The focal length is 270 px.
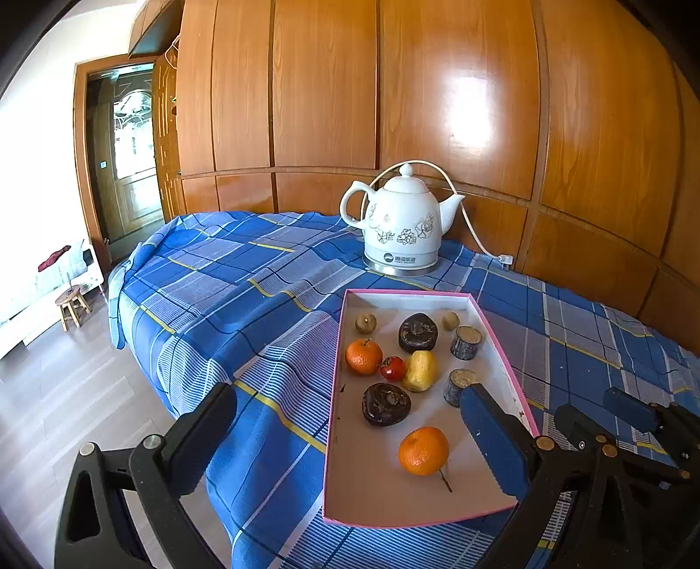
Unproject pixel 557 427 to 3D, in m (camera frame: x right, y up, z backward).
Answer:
(0.132, -0.077, -0.118)

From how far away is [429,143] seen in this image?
20.08 inches

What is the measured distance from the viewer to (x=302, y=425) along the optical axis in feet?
0.77

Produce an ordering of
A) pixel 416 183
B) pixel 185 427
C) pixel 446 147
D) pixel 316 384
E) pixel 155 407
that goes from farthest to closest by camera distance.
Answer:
1. pixel 155 407
2. pixel 446 147
3. pixel 416 183
4. pixel 316 384
5. pixel 185 427

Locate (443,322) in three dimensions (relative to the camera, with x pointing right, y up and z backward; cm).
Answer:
(12.7, -2.3, -34.3)

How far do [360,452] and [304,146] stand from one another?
77.1 cm

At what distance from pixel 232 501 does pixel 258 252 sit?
50.9cm

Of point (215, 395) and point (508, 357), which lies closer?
point (215, 395)

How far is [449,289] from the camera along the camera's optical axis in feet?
1.43

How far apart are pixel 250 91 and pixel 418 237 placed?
2.597 feet

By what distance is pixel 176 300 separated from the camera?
414 millimetres

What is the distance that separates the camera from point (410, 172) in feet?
1.43

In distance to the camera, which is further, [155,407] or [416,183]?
[155,407]

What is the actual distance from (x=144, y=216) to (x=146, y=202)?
22.2 cm

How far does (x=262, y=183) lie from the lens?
837 millimetres

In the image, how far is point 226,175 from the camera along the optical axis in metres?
0.91

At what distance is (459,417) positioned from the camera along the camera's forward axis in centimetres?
23.3

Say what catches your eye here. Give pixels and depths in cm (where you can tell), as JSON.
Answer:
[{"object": "white ceramic electric kettle", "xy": [402, 223], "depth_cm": 43.3}, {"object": "small red fruit", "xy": [393, 368], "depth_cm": 26.6}, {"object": "shallow pink-rimmed tray", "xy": [366, 485], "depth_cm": 18.2}, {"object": "yellow fruit", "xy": [421, 372], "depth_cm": 25.4}, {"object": "small stool", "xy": [71, 304]}]
